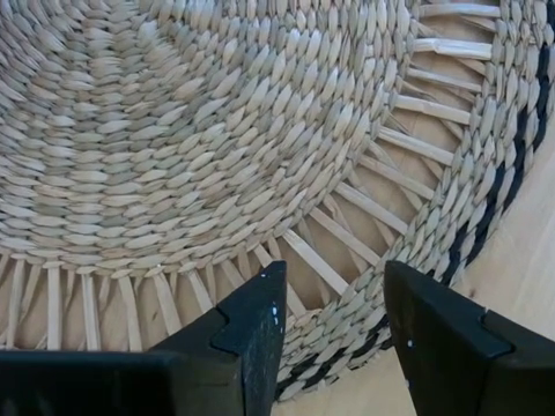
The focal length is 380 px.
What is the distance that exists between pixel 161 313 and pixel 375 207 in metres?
0.096

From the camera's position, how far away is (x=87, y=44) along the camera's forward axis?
0.154 meters

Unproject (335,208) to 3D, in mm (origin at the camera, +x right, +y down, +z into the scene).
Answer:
(24, 0, 152)

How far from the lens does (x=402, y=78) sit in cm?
15.3

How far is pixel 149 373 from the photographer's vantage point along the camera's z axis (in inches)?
1.40

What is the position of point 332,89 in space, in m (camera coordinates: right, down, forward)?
(0.022, -0.048, 0.152)

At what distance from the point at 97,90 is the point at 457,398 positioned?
0.159 meters

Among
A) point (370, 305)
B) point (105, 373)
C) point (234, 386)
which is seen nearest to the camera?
point (105, 373)

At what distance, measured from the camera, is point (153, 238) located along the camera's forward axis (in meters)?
0.151

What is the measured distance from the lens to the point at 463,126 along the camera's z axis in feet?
0.502

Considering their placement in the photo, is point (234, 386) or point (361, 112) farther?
point (361, 112)

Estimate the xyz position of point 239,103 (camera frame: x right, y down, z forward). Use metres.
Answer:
(-0.015, -0.042, 0.152)

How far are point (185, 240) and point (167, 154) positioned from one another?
3.6 cm

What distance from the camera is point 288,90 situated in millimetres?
152

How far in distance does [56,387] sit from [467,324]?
63mm

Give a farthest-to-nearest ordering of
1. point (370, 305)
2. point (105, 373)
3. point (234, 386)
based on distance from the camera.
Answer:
point (370, 305) → point (234, 386) → point (105, 373)

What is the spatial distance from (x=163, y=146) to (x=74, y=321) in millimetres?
78

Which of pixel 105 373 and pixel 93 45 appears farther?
pixel 93 45

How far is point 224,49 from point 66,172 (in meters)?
0.081

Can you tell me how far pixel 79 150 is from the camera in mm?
152

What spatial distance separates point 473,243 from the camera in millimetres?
149

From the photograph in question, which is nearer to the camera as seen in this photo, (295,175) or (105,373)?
(105,373)

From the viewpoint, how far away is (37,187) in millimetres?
152
